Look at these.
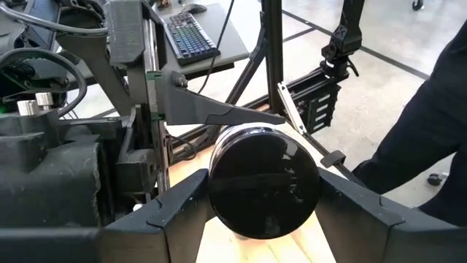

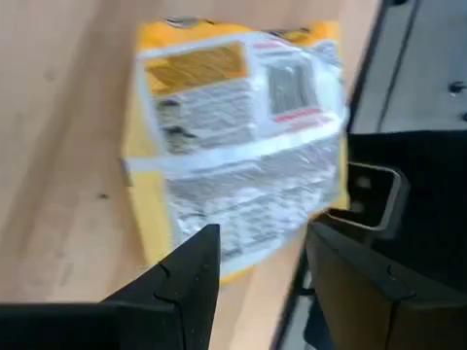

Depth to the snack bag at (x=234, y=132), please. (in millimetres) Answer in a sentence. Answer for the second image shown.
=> The range from the camera to the snack bag at (x=234, y=132) is 127 mm.
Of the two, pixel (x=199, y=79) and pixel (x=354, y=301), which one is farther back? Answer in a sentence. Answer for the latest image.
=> For pixel (x=199, y=79) versus pixel (x=354, y=301), the deeper object is pixel (x=199, y=79).
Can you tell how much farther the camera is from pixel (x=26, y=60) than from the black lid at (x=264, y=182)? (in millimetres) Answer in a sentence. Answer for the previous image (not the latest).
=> The depth offset of pixel (x=26, y=60) relative to the black lid at (x=264, y=182) is 63 mm.
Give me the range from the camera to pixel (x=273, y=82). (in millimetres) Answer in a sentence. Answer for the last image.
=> From the lens, pixel (x=273, y=82) is about 133 mm away.
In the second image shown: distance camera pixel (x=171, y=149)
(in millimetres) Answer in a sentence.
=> From where the picture was taken, pixel (x=171, y=149) is about 119 mm away.
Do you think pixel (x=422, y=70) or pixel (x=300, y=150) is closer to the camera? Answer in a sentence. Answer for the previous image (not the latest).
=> Looking at pixel (x=422, y=70) and pixel (x=300, y=150), what sits nearer the lens is pixel (x=300, y=150).
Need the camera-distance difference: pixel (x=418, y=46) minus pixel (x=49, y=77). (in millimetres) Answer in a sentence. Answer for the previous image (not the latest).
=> The depth of pixel (x=418, y=46) exceeds that of pixel (x=49, y=77) by 2089 mm.
